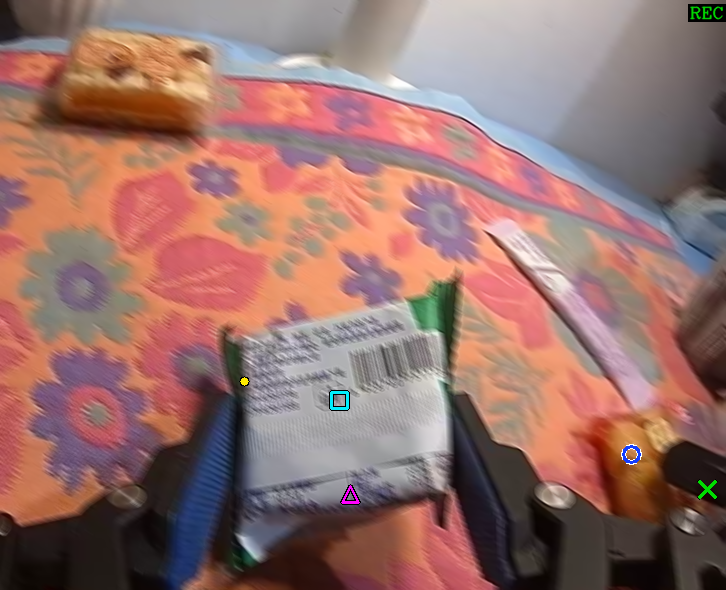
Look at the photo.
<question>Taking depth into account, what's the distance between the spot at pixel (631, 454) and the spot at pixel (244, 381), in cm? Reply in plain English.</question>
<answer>It comes to 17 centimeters.</answer>
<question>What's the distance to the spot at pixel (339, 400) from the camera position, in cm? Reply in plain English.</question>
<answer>It's about 11 centimeters away.</answer>
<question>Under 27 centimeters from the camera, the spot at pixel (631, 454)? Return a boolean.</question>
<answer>true</answer>
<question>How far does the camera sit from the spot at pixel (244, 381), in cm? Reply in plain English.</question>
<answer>12 centimeters or so.</answer>
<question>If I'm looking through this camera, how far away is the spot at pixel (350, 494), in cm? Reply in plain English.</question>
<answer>Approximately 10 centimeters.</answer>
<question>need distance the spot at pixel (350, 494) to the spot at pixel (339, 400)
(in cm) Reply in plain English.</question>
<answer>The distance is about 2 centimeters.</answer>
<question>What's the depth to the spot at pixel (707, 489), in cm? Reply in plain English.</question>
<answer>It's 14 centimeters away.</answer>
